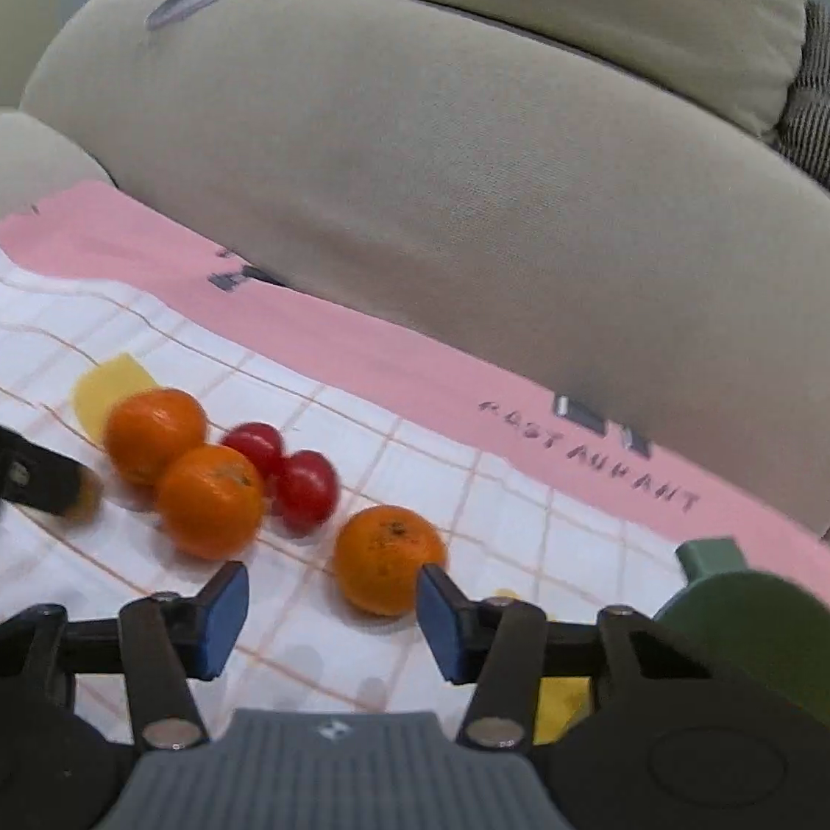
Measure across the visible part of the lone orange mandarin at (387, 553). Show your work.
Physical span ~ 4.5 cm
Endpoints: (349, 605), (418, 513)
Span in pixels = sqrt((418 - 349)**2 + (605 - 513)**2) = 115 px
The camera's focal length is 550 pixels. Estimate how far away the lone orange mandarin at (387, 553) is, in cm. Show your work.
Distance from the camera = focal length * physical span / span in pixels = 550 * 4.5 / 115 = 21.5 cm
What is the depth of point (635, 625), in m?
0.085
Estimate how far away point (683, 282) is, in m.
0.343
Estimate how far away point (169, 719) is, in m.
0.060
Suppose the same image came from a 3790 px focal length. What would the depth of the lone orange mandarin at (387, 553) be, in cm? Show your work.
Distance from the camera = focal length * physical span / span in pixels = 3790 * 4.5 / 115 = 148.3 cm
